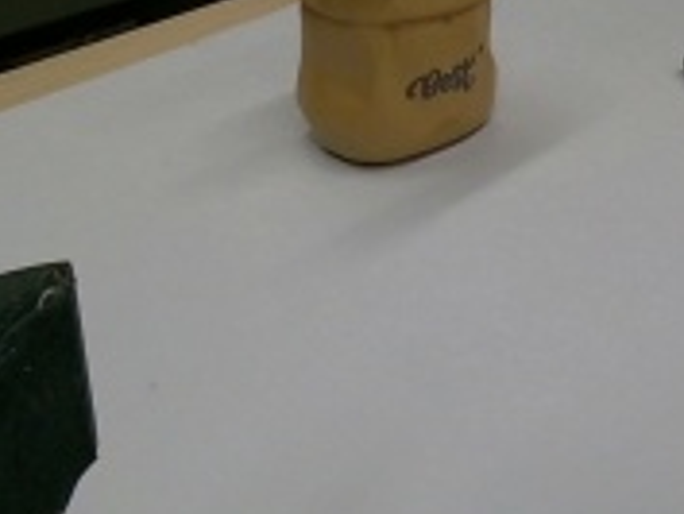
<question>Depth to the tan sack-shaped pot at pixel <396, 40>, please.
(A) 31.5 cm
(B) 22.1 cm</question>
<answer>A</answer>
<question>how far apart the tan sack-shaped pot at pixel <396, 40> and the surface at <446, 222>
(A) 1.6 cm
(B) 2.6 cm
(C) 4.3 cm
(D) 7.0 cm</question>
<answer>D</answer>
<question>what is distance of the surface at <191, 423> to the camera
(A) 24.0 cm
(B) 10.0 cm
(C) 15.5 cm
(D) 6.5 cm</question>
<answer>A</answer>
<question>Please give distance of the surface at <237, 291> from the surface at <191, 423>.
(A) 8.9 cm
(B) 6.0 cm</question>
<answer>B</answer>
